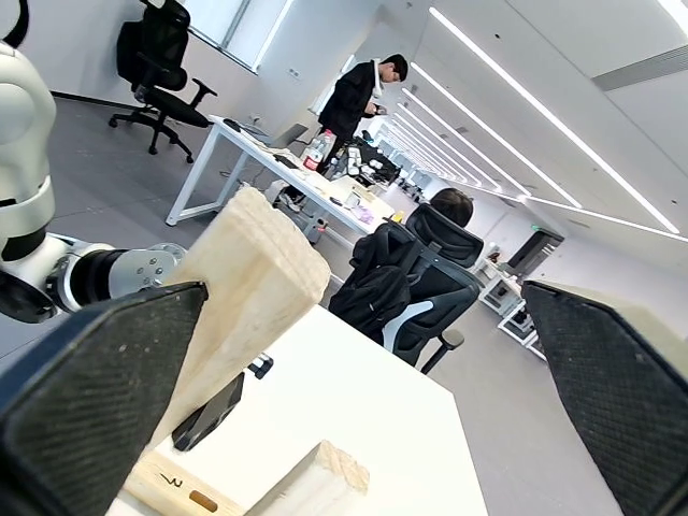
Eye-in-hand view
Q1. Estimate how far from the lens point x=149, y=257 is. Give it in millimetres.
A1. around 299 millimetres

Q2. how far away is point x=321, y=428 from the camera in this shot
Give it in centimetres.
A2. around 53.1 centimetres

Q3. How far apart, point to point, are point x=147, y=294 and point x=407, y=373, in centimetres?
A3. around 83.0 centimetres

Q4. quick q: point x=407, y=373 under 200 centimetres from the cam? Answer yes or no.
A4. yes

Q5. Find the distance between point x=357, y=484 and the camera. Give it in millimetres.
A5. around 183 millimetres

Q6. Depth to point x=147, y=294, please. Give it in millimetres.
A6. around 75 millimetres

